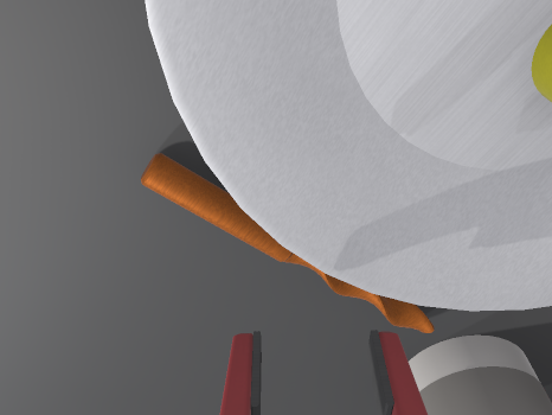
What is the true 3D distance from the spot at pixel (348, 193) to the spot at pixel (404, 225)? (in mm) Looks like 21 mm.
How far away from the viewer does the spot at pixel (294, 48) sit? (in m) Around 0.119 m.
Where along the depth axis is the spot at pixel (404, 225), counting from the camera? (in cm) The depth is 14.4 cm.
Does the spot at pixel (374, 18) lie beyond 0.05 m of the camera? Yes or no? Yes
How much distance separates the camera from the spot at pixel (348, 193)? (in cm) The depth is 13.8 cm.
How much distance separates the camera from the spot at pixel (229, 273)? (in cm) I'd estimate 17.0 cm.
